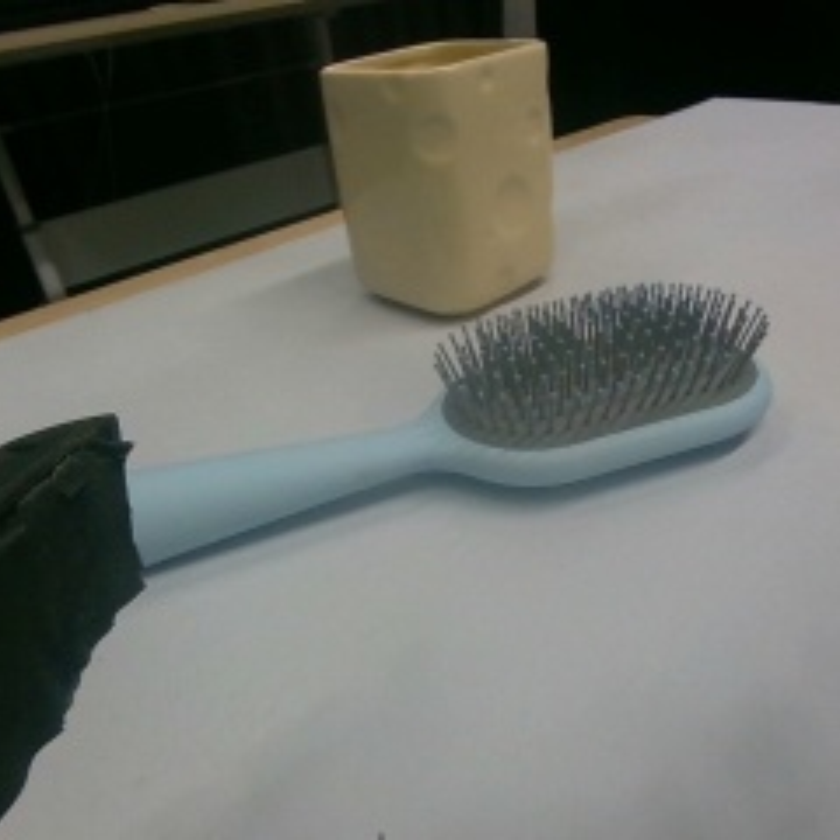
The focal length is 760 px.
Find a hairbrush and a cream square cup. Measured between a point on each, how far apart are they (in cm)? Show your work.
Hairbrush: pixel (607, 379), depth ≈ 24.1 cm
Cream square cup: pixel (435, 106), depth ≈ 30.6 cm
Offset across the image ≈ 12.6 cm
Depth offset = 30.6 − 24.1 = 6.5 cm
Total distance = √(offset across the image² + depth offset²) = √(12.6² + 6.5²) = 14.2 cm
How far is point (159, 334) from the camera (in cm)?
39.4
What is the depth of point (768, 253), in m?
0.390
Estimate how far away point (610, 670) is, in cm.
18.4
